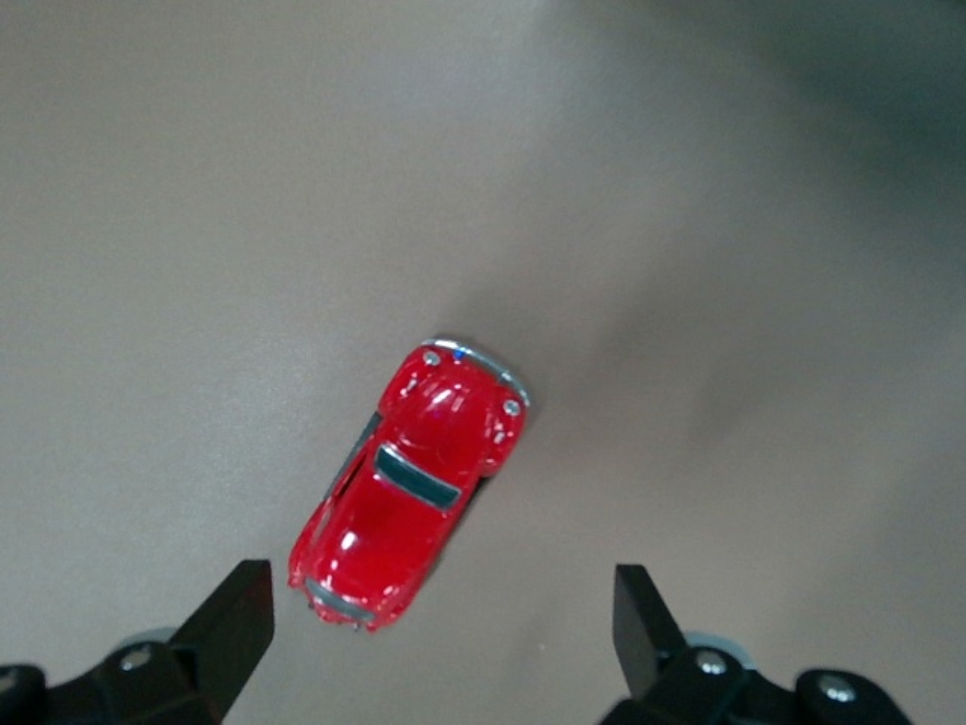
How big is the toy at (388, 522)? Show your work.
Real size ≈ 10.9 cm
Edge pixels: (330, 622), (487, 355)
Apparent size = √((487 − 330)² + (622 − 355)²) = 310 px
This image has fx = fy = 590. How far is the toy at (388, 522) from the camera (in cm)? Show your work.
Distance = focal length × real size / apparent size = 590 × 10.9 / 310 = 20.7 cm
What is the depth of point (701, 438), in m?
0.22
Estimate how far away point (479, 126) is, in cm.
20.4
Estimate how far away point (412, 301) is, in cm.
21.3
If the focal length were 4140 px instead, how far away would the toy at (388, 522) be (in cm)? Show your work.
Distance = focal length × real size / apparent size = 4140 × 10.9 / 310 = 145.6 cm
